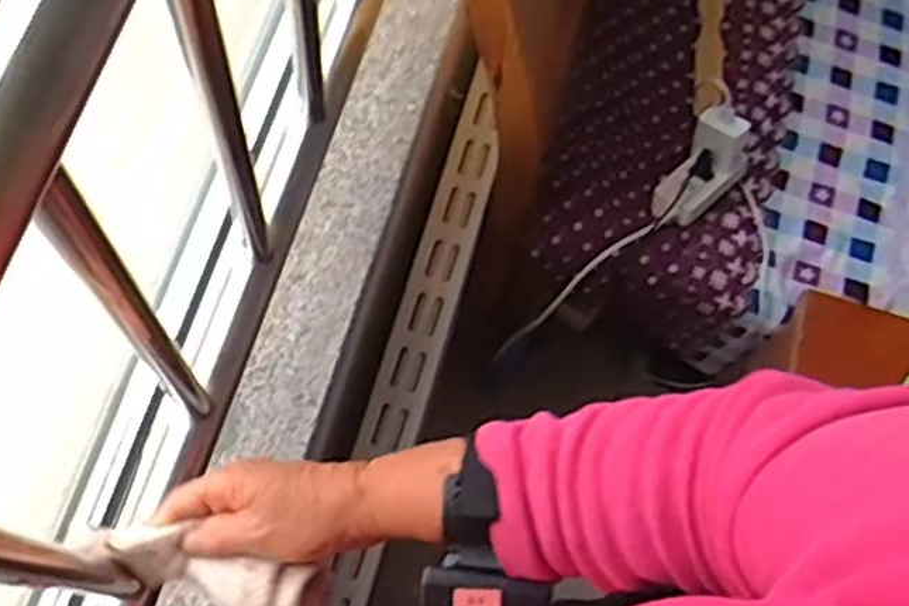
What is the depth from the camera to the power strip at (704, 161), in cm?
106.4
